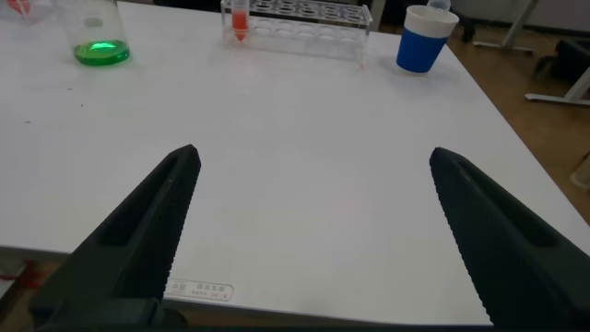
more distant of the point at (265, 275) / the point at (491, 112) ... The point at (491, 112).
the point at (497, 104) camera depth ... 192 cm.
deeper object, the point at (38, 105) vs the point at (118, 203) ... The point at (38, 105).
